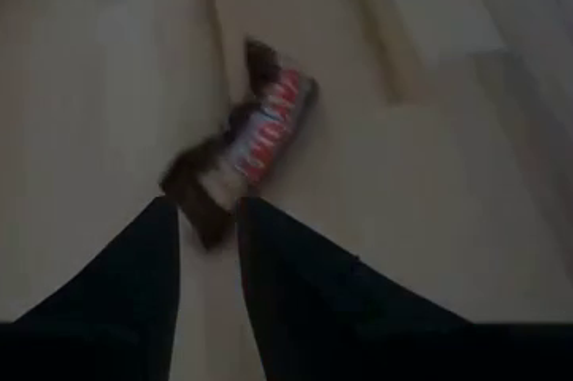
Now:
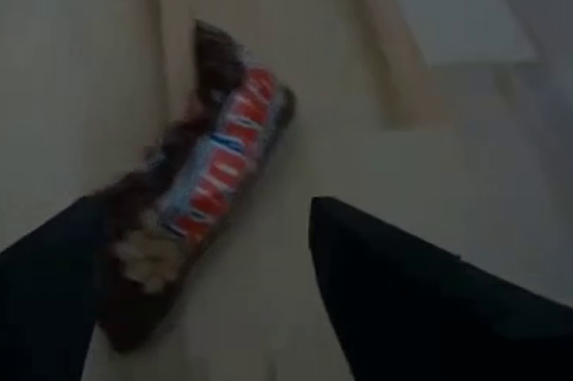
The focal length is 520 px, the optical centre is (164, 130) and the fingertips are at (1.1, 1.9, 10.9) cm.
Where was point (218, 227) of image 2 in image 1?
[268, 172]
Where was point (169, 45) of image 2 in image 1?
[228, 55]
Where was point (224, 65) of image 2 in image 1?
[267, 68]
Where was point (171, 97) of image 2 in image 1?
[232, 88]
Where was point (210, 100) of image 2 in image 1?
[258, 90]
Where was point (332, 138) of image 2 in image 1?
[347, 112]
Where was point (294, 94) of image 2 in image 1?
[317, 83]
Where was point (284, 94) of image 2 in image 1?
[310, 83]
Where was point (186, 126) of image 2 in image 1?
[243, 106]
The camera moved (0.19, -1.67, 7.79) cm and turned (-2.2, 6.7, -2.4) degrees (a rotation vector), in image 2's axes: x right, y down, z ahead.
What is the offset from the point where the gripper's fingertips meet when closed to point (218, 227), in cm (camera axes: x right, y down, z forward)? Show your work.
Match in image 1: (268, 172)
Lens distortion: small
Corrected for the turn = (268, 172) rotated by (2.2, -6.7, 2.4) degrees = (204, 154)
Shift in y = 154 − 227 = -73 px
Pixels from centre = 154 − 130 = 24 px
Depth = (focal length × move down − pixels from centre × move ahead) ÷ shift = (520 × (-1.67) − 24 × 7.79) ÷ (-73) = (-868.4 − 186.96) ÷ (-73) = -1055.36 ÷ (-73) = 14.5 cm
Right of the camera = (x − centre x) × depth ÷ focal length = (218 − 164) × 14.5 ÷ 520 = 1.5 cm
Down from the camera = (y − centre y) × depth ÷ focal length = (227 − 130) × 14.5 ÷ 520 = 2.7 cm
Offset = (right, down, depth) − fingertips = (1.5, 2.7, 14.5) − (1.1, 1.9, 10.9) = (0.4, 0.8, 3.6) cm
Would closing now pinch that exact spot? no
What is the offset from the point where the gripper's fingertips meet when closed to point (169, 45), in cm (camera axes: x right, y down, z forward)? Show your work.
Match in image 1: (228, 55)
Lens distortion: small
Corrected for the turn = (228, 55) rotated by (2.2, -6.7, 2.4) degrees = (171, 37)
Shift in y = 37 − 45 = -8 px, too small to triangulate
Depth ≈ 19.3 cm
Right of the camera = (x − centre x) × depth ÷ focal length = (169 − 164) × 19.3 ÷ 520 = 0.2 cm
Down from the camera = (y − centre y) × depth ÷ focal length = (45 − 130) × 19.3 ÷ 520 = -3.2 cm
Offset = (right, down, depth) − fingertips = (0.2, -3.2, 19.3) − (1.1, 1.9, 10.9) = (-0.9, -5.1, 8.4) cm
Would closing now pinch that exact spot? no
